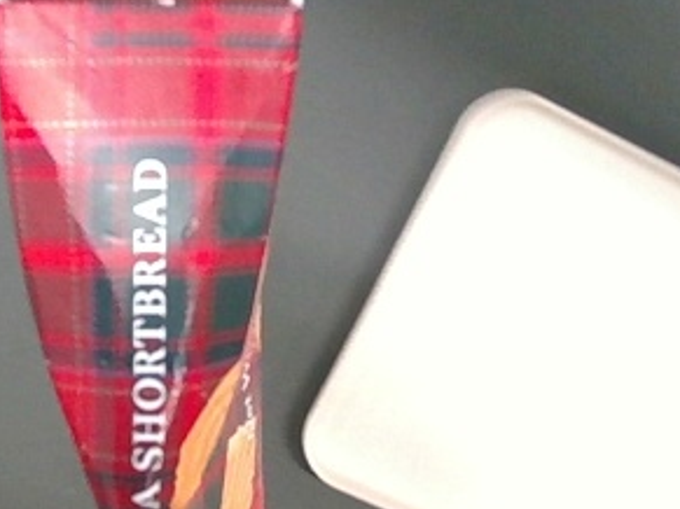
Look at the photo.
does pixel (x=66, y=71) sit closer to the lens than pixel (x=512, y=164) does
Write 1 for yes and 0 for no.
1

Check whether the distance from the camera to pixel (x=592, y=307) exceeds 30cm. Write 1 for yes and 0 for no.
1

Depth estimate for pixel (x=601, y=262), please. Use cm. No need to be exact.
58cm

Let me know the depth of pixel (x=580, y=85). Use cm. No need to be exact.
56cm

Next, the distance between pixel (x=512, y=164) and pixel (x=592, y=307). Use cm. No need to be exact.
10cm

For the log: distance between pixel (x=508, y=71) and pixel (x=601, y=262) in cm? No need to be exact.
13cm

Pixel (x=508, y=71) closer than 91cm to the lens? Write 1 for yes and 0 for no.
1

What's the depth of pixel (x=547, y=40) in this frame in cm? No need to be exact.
55cm

